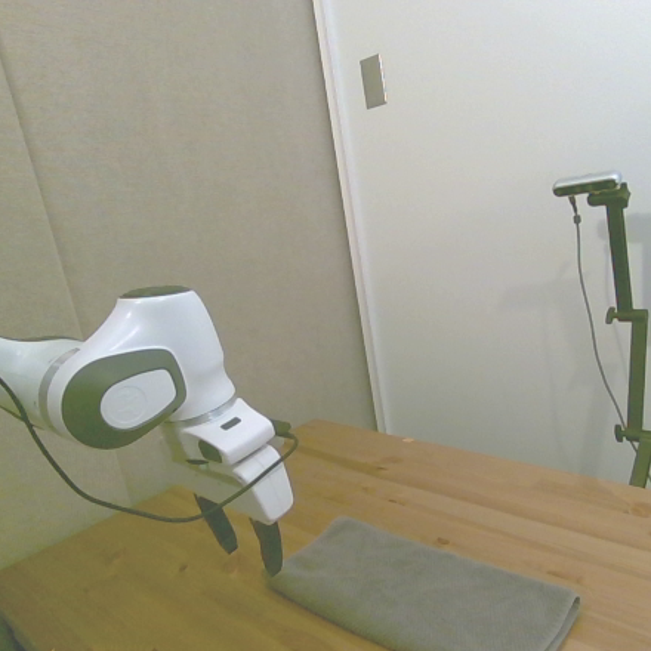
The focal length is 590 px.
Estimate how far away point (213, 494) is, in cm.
67.3
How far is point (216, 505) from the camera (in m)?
0.72
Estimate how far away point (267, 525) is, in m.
0.66
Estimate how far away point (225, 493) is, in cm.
65.3
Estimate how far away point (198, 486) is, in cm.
68.9
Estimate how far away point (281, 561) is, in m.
0.69
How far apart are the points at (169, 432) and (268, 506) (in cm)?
13.1
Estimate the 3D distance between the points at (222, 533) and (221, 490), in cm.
10.5
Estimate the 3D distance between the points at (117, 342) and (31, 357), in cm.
10.6
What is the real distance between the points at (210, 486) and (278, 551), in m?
0.11
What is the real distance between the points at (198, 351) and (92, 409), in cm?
11.7
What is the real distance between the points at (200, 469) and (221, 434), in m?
0.10
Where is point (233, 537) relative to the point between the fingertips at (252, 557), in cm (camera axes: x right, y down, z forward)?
-3.0, -1.6, 2.3
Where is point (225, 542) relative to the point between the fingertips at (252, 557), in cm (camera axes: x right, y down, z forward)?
-3.7, -1.3, 1.5
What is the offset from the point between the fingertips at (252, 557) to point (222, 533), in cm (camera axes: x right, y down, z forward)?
-4.0, -2.6, 1.1
